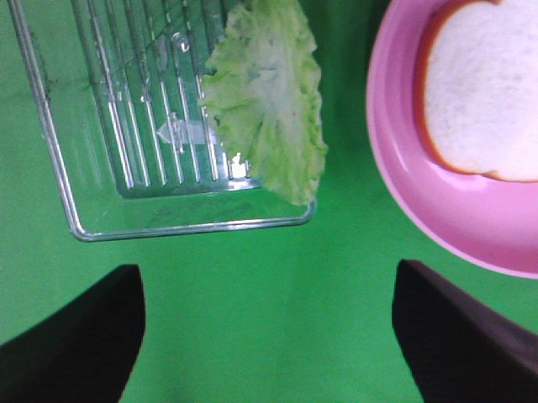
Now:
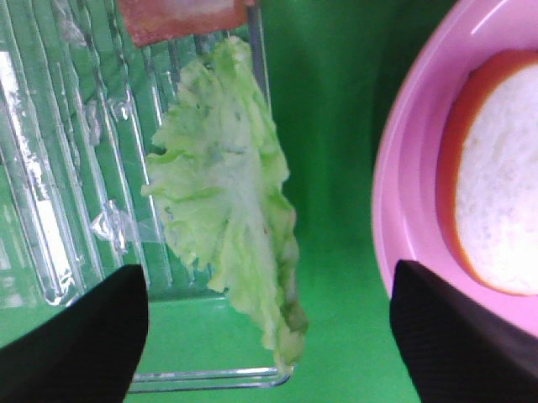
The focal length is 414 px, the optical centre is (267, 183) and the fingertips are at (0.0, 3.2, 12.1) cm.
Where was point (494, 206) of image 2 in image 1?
[451, 105]
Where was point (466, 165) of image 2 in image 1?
[431, 75]
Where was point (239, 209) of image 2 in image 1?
[271, 112]
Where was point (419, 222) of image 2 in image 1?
[400, 126]
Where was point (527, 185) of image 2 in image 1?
[473, 88]
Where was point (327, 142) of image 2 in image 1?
[333, 66]
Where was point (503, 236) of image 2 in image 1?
[458, 127]
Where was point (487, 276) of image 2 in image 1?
[449, 158]
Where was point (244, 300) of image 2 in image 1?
[274, 181]
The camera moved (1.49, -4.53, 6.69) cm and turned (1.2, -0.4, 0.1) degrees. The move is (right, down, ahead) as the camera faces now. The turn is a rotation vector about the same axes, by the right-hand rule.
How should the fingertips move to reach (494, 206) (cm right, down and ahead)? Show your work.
Same point in image 1: (451, 105)
Lens distortion: small
Without the rotation = (451, 105) rotated by (-1.2, 0.4, -0.1) degrees = (454, 113)
Disparity in y = 113 - 206 = -93 px
Pixels from centre = 113 - 183 = -70 px
Depth = (focal length * move down - pixels from centre * move ahead) / disparity = (414 * (-4.53) - (-70) * 6.69) / (-93) = (-1875.42 - (-468.3)) / (-93) = -1407.12 / (-93) = 15.1 cm
Right of the camera = (x - centre x) * depth / focal length = (494 - 267) * 15.1 / 414 = 8.3 cm
Down from the camera = (y - centre y) * depth / focal length = (206 - 183) * 15.1 / 414 = 0.8 cm
Offset = (right, down, depth) - fingertips = (8.3, 0.8, 15.1) - (0.0, 3.2, 12.1) = (8.3, -2.4, 3.0) cm
Between the fingers? no
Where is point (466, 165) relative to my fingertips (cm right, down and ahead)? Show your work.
Same point in image 1: (431, 75)
Lens distortion: small
Without the rotation = (431, 75) rotated by (-1.2, 0.4, -0.1) degrees = (433, 84)
Disparity in y = 84 - 165 = -81 px
Pixels from centre = 84 - 183 = -99 px
Depth = (focal length * move down - pixels from centre * move ahead) / disparity = (414 * (-4.53) - (-99) * 6.69) / (-81) = (-1875.42 - (-662.31)) / (-81) = -1213.11 / (-81) = 15.0 cm
Right of the camera = (x - centre x) * depth / focal length = (466 - 267) * 15.0 / 414 = 7.2 cm
Down from the camera = (y - centre y) * depth / focal length = (165 - 183) * 15.0 / 414 = -0.7 cm
Offset = (right, down, depth) - fingertips = (7.2, -0.7, 15.0) - (0.0, 3.2, 12.1) = (7.2, -3.9, 2.9) cm
Between the fingers? no
